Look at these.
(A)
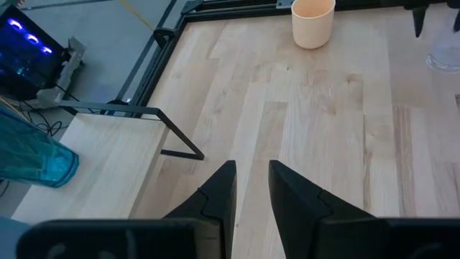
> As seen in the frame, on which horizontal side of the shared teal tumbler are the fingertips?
Right
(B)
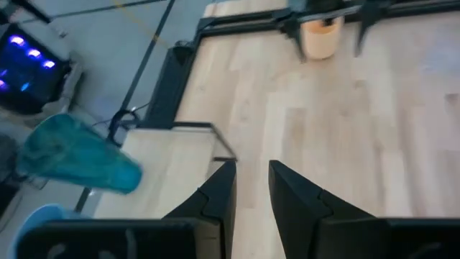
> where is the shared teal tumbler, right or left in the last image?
Left
